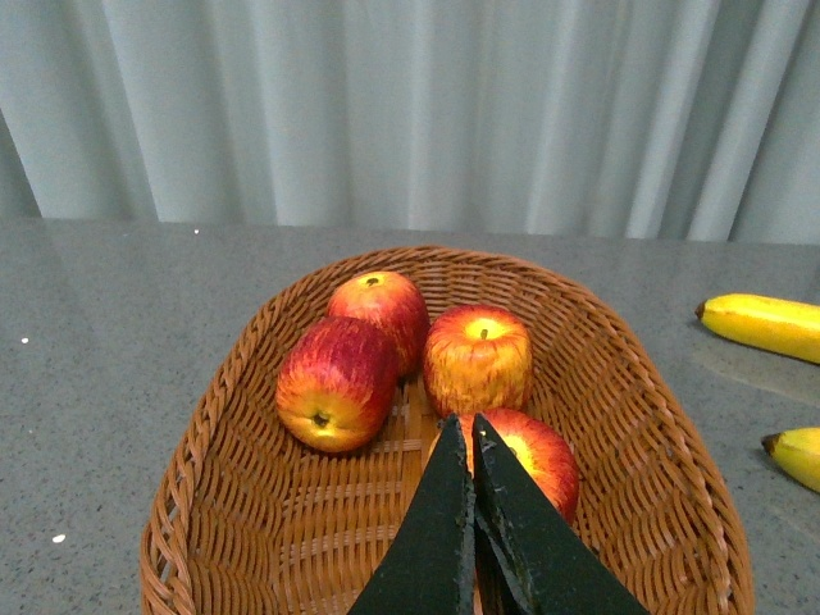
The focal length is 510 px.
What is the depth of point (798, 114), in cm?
55.1
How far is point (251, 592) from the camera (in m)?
0.21
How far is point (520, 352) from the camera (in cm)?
28.7
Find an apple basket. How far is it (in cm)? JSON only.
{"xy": [265, 524], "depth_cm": 24.9}
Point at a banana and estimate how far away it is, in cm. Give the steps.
Pixel: (778, 326)
Edge pixels: (755, 346), (768, 297)
Span in the image = √((768 − 755)² + (346 − 297)²) = 51 px
True span ≈ 4.1 cm
Distance from the camera = focal length × true span ÷ span in the image = 510 × 4.1 ÷ 51 = 41.0 cm
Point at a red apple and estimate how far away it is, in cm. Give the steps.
Pixel: (477, 349)
Edge pixels: (423, 363), (530, 352)
Span in the image = √((530 − 423)² + (363 − 352)²) = 108 px
True span ≈ 6.2 cm
Distance from the camera = focal length × true span ÷ span in the image = 510 × 6.2 ÷ 108 = 29.3 cm
